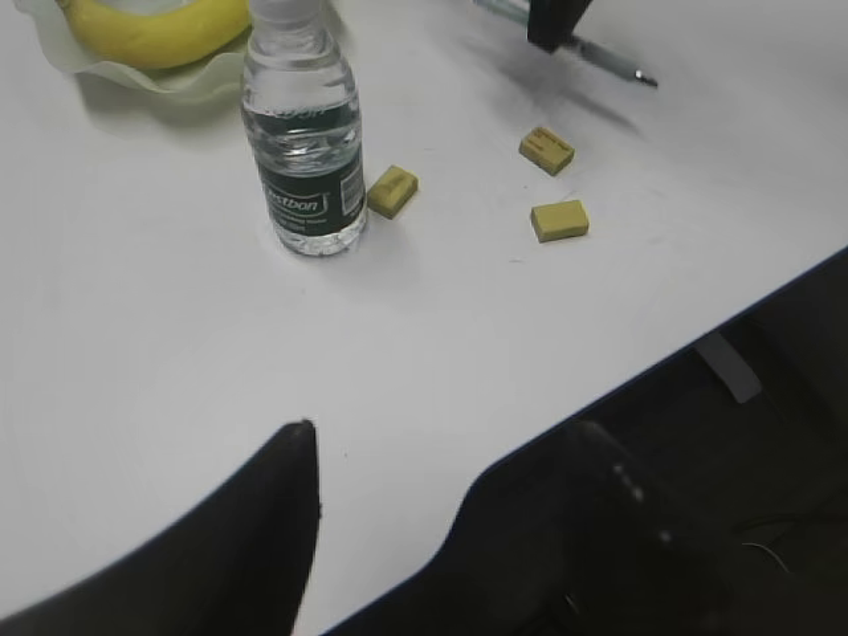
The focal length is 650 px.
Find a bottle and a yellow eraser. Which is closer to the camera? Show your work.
Bottle: pixel (298, 86), depth ≈ 29.5 cm
Yellow eraser: pixel (539, 146), depth ≈ 43.7 cm
Depths: 29.5 < 43.7
Closer: bottle
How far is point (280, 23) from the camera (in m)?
0.270
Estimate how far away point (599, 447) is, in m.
0.105
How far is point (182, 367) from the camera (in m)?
0.359
